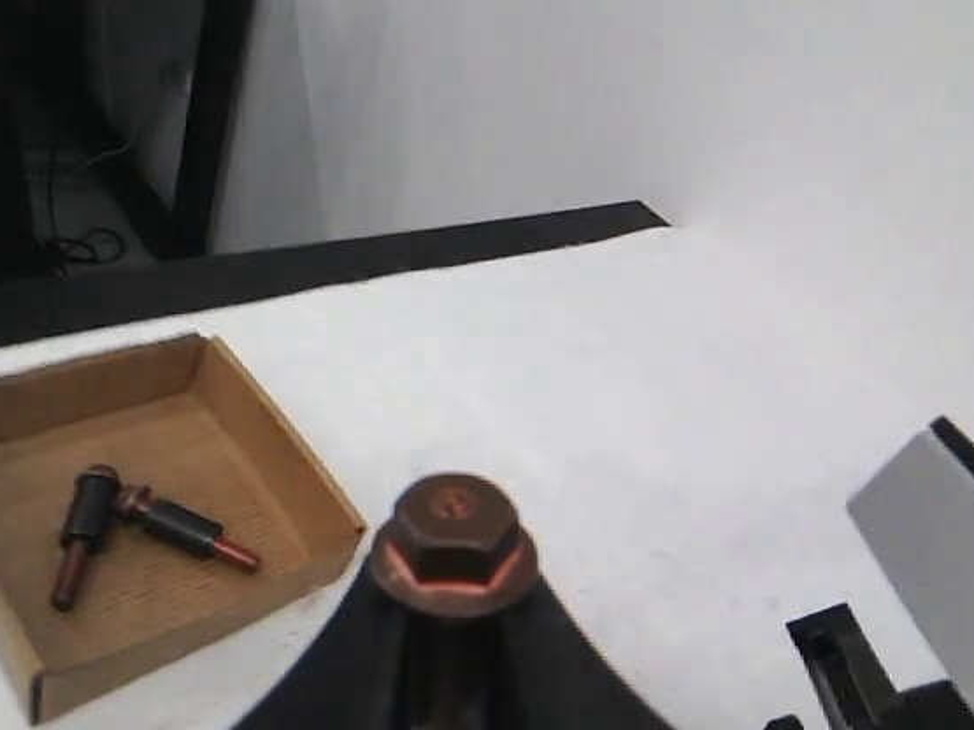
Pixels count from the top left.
What's the rusty bolt at (451, 553)'s width? In cm, please. Reply in plain English.
Something like 1.8 centimetres.
How far is the rusty bolt at (451, 553) from the box at (171, 411)? In cm, please. Reply in plain English.
About 41.9 centimetres, straight-line.
